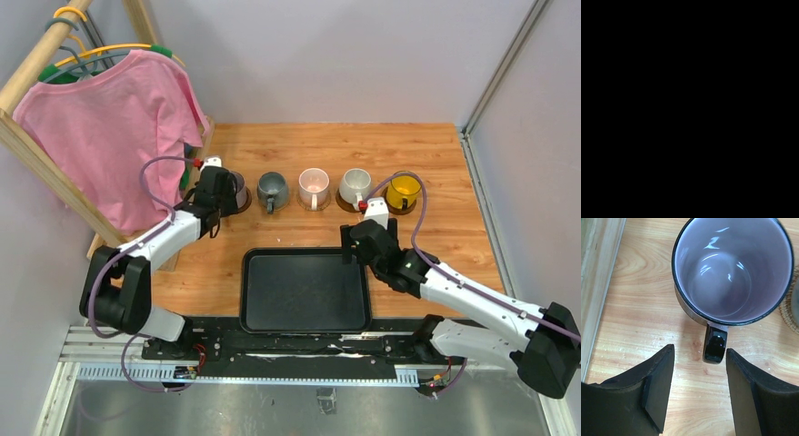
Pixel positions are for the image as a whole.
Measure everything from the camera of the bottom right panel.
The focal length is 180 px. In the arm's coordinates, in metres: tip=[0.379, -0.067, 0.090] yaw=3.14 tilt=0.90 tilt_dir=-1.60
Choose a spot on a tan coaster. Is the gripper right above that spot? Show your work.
Tan coaster: at (791, 308)
Where the gripper would land: (698, 344)
Gap right in the picture: about 0.104 m
Gap up in the picture: about 0.044 m
Picture right, in the arm's axes = (cos(yaw), sin(yaw)) = (cos(3.14), sin(3.14)) = (-1.000, 0.002)
Picture up, in the arm's axes = (-sin(yaw), cos(yaw)) = (-0.002, -1.000)
Move = gap right * picture right + gap up * picture up = 0.104 * (-1.000, 0.002) + 0.044 * (-0.002, -1.000) = (-0.104, -0.044) m
Target = tip + move = (0.379, -0.067) + (-0.104, -0.044) = (0.275, -0.111) m
Length of the move = sqrt((-0.104)^2 + (-0.044)^2) = 0.113 m
Lined up (within 0.02 m)? 0.113 >= 0.02, so no
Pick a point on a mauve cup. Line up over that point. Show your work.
Mauve cup: at (731, 268)
Where the gripper would land: (698, 344)
Gap right in the picture: about 0.036 m
Gap up in the picture: about 0.089 m
Picture right, in the arm's axes = (cos(yaw), sin(yaw)) = (cos(3.14), sin(3.14)) = (-1.000, 0.002)
Picture up, in the arm's axes = (-sin(yaw), cos(yaw)) = (-0.002, -1.000)
Move = gap right * picture right + gap up * picture up = 0.036 * (-1.000, 0.002) + 0.089 * (-0.002, -1.000) = (-0.036, -0.089) m
Target = tip + move = (0.379, -0.067) + (-0.036, -0.089) = (0.343, -0.156) m
Length of the move = sqrt((-0.036)^2 + (-0.089)^2) = 0.096 m
Lined up to begin with (within 0.02 m)? 0.096 >= 0.02, so no
